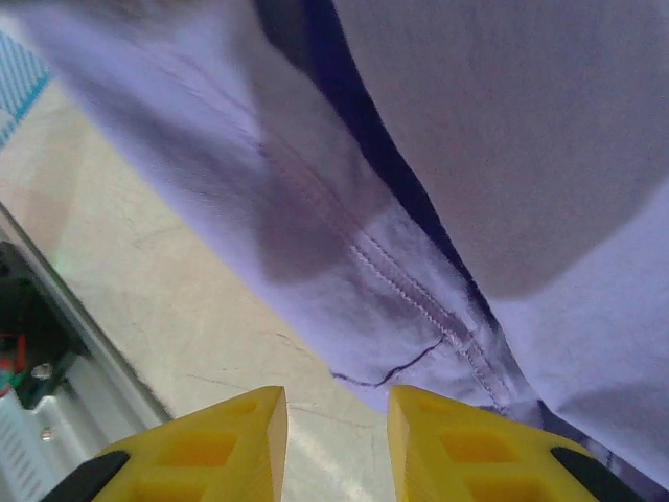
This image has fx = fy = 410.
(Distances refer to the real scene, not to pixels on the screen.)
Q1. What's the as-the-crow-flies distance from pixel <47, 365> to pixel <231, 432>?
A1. Around 35.0 cm.

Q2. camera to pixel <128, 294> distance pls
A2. Around 33.9 cm.

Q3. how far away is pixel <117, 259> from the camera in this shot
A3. Somewhere near 35.9 cm.

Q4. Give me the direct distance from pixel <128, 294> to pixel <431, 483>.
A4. roughly 33.6 cm

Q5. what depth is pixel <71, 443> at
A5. Somewhere near 30.9 cm.

